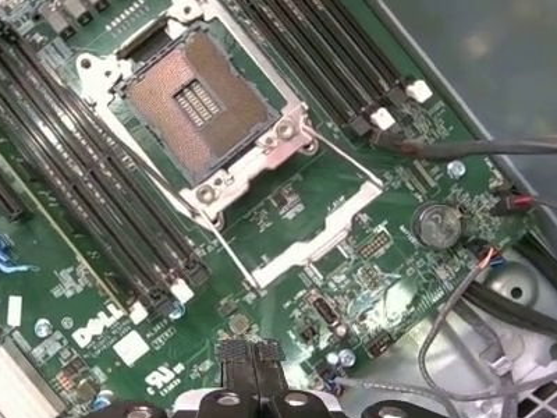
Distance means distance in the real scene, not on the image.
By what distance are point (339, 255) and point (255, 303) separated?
0.044 meters

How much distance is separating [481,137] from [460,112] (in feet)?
0.049

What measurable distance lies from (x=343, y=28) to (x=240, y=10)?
0.159 ft

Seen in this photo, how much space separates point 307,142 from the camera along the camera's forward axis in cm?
24.1

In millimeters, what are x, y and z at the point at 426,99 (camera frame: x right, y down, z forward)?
(68, -51, 262)

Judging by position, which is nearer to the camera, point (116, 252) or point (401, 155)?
point (116, 252)

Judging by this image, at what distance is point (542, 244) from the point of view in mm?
287

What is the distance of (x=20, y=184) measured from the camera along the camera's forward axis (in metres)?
0.240

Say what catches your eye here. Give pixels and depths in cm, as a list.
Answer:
- socket (198, 105): 25.0 cm

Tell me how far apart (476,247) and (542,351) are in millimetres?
78

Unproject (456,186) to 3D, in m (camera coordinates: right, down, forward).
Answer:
(0.082, -0.011, 0.265)

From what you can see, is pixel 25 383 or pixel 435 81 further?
pixel 435 81

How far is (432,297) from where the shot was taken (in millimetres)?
264

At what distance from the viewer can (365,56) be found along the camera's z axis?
257 millimetres

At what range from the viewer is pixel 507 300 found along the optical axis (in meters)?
0.278

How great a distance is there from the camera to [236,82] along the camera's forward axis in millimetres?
250

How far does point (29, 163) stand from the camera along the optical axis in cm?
23.8
